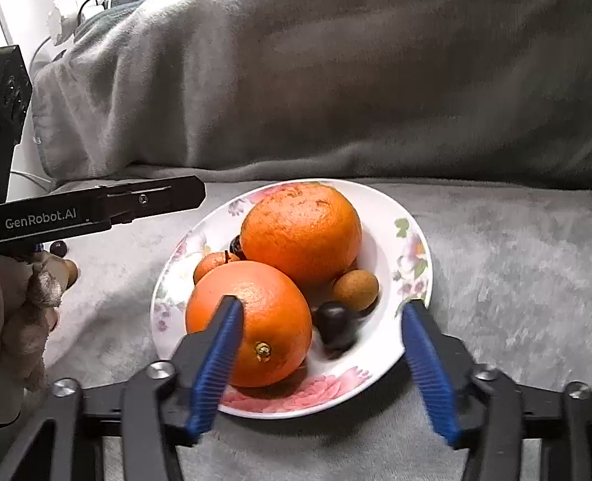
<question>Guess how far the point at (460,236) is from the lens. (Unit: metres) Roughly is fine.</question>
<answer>approx. 0.22 m</answer>
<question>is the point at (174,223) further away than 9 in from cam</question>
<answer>yes</answer>
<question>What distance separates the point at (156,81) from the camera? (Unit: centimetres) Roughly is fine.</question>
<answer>approx. 30 cm</answer>
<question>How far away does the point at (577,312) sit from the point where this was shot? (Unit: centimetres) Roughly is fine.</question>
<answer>approx. 15 cm</answer>
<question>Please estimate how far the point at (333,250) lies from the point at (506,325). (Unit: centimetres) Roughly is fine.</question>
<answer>approx. 11 cm</answer>
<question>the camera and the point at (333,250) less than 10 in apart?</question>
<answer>yes</answer>
